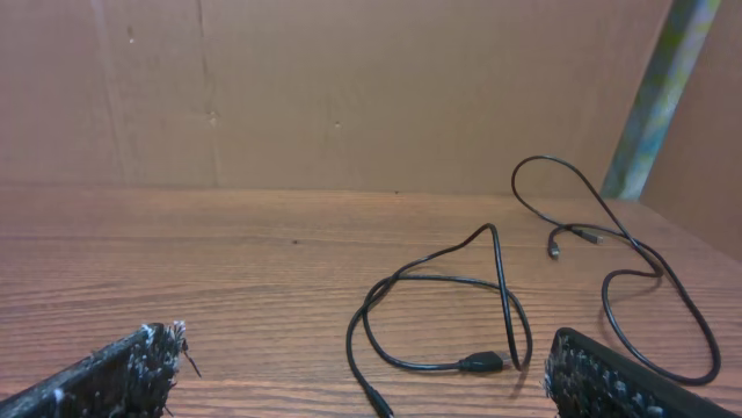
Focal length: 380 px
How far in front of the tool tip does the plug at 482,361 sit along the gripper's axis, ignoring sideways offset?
15.8 cm
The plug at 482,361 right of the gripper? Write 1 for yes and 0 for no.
1
